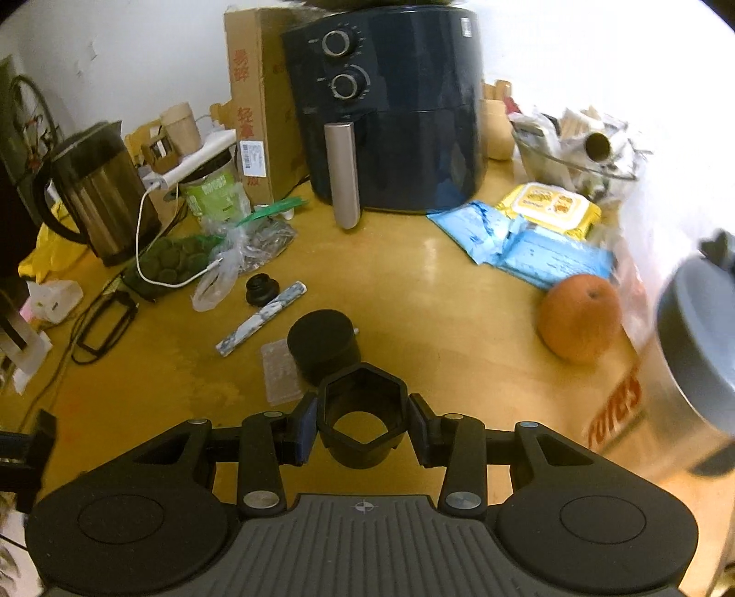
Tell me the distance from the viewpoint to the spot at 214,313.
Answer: 38.9 centimeters
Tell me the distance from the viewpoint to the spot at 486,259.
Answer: 37.0 centimeters
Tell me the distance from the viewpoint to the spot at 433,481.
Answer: 23.1 centimeters
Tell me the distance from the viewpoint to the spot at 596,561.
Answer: 3.3 centimeters
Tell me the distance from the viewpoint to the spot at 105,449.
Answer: 27.7 centimeters
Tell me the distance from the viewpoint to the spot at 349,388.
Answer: 15.1 centimeters
